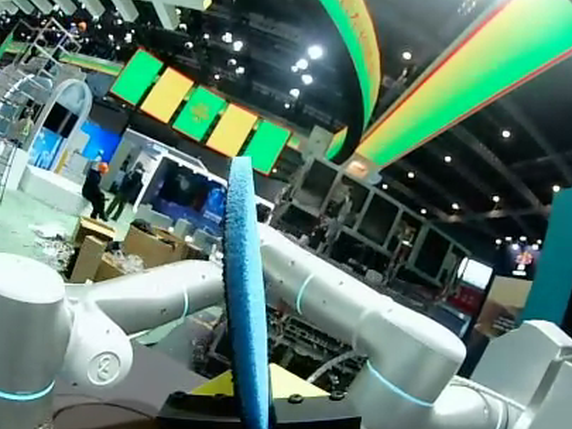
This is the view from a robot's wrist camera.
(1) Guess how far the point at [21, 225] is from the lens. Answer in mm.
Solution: 2857
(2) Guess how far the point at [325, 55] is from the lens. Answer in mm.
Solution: 5041
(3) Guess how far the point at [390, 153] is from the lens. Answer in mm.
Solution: 6106
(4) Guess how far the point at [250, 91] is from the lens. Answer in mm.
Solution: 7233
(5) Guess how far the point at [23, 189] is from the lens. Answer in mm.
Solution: 3953
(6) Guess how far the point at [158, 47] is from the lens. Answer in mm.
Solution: 6544
